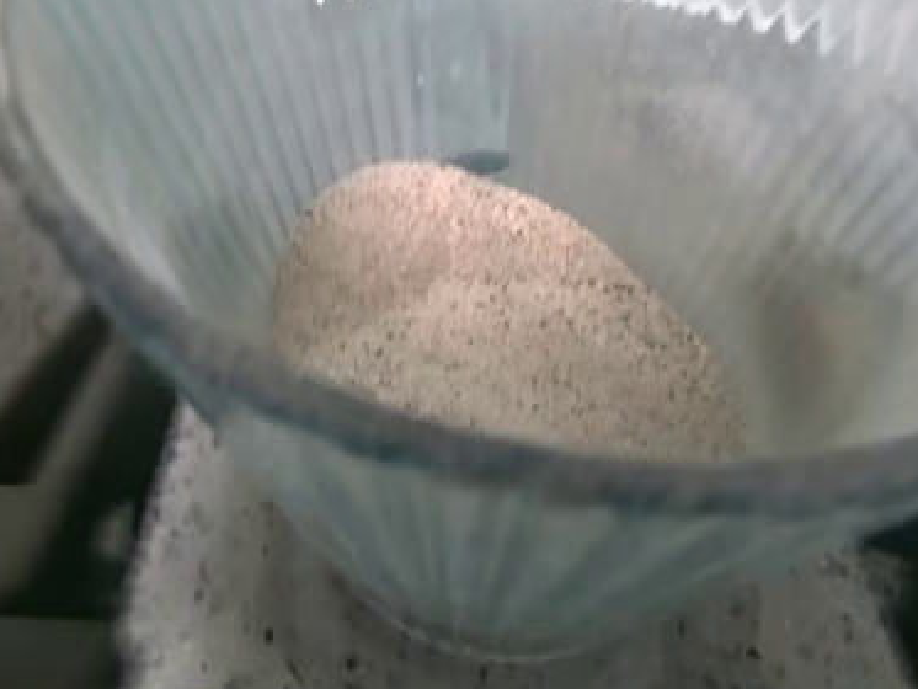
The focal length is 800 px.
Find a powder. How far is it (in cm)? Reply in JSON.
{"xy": [461, 303], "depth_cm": 15.4}
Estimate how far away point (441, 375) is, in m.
0.15
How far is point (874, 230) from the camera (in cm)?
10.7
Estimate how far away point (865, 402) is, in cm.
9.9
